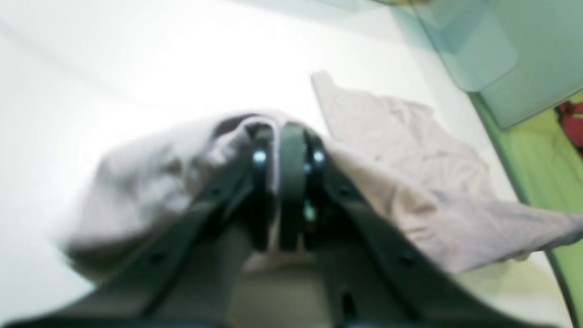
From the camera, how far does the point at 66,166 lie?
0.279 m

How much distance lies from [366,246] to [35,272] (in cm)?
29.2

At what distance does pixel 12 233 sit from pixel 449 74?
761mm

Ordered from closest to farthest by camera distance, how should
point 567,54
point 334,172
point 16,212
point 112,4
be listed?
point 334,172 < point 16,212 < point 112,4 < point 567,54

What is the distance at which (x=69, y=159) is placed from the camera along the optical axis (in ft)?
0.927

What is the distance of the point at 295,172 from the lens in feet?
0.324

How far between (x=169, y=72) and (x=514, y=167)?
64.6 cm

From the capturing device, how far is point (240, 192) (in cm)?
8.6

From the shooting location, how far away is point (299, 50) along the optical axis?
19.30 inches

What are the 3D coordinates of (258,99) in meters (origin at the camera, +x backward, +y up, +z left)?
(-0.410, 0.089, 0.045)

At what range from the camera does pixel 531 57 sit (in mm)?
584

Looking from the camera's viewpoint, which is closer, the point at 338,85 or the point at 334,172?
the point at 334,172

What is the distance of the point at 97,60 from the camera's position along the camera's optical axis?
339 mm

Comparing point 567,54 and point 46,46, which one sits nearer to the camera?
point 46,46

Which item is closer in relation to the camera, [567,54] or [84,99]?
[84,99]

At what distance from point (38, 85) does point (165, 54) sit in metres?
0.143

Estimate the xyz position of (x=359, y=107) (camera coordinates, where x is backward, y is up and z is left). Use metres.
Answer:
(-0.482, 0.091, -0.109)

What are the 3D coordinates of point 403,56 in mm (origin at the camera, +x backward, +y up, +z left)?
(-615, 219, -228)

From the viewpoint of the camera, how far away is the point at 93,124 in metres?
0.306

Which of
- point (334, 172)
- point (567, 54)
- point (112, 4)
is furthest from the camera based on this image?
point (567, 54)

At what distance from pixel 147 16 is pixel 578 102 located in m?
1.160

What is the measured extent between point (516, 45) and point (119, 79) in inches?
28.00

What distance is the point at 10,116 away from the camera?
277 millimetres
